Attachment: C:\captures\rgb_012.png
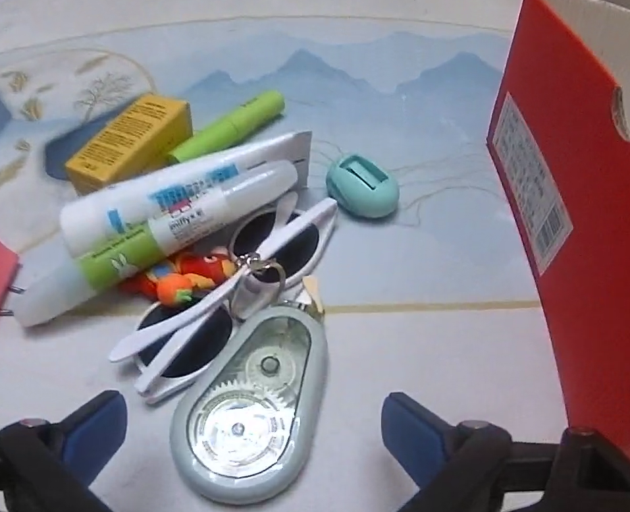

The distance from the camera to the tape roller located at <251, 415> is 0.173 metres.
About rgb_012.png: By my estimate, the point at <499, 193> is 0.267 metres from the camera.
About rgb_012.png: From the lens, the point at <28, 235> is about 0.238 metres away.
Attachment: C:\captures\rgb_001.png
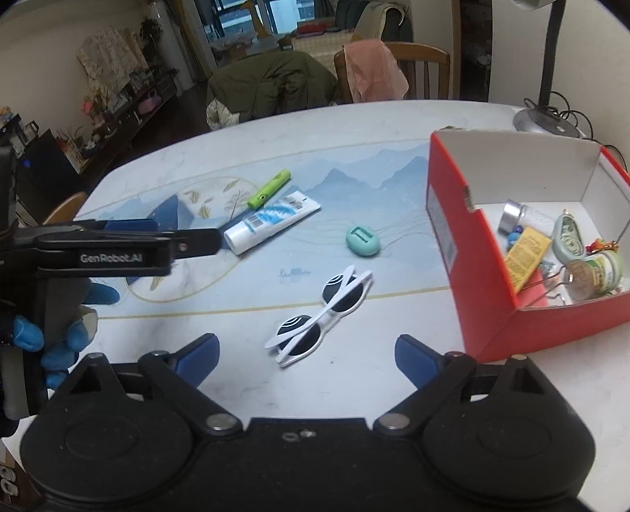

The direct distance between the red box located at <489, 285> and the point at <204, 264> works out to 0.319 metres.
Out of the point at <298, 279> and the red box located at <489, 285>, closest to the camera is the red box located at <489, 285>.
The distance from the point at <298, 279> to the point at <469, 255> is 0.176 metres.
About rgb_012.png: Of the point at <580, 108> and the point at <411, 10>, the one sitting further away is the point at <411, 10>.
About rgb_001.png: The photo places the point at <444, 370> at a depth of 0.078 metres.
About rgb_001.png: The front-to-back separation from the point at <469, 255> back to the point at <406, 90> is 0.739 metres.
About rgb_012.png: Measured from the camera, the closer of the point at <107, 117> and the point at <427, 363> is the point at <427, 363>.
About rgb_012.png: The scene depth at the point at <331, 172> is 0.248 metres.
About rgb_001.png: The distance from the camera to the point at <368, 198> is 0.371 metres.
